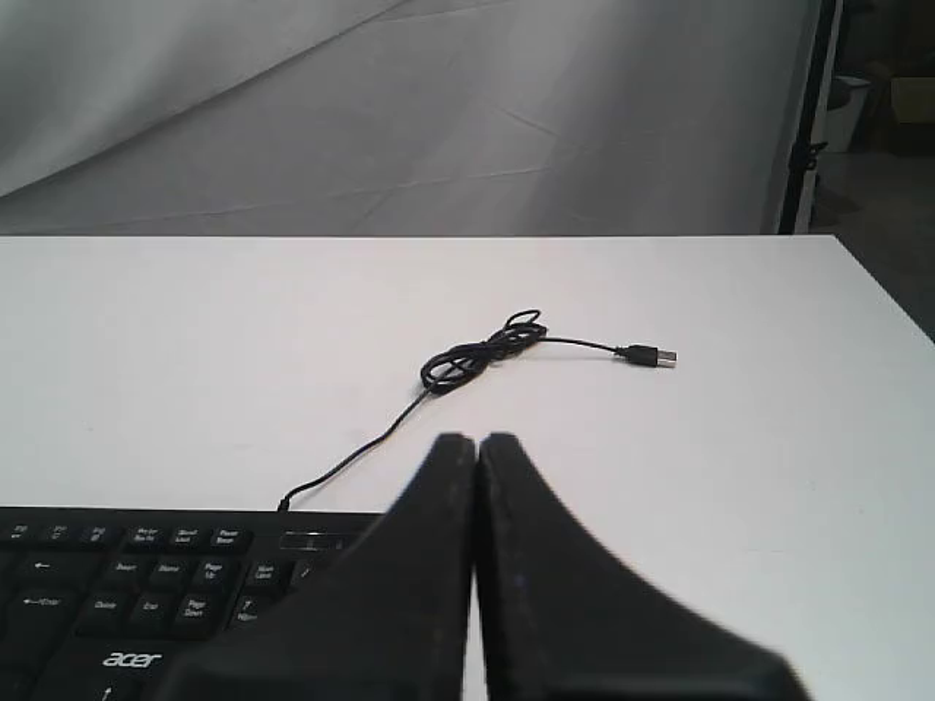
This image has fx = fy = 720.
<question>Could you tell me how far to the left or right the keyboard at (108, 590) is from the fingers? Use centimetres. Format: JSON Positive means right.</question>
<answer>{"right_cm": -15.4}</answer>
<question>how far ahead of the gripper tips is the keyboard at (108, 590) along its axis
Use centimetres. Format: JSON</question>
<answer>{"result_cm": 15.4}</answer>
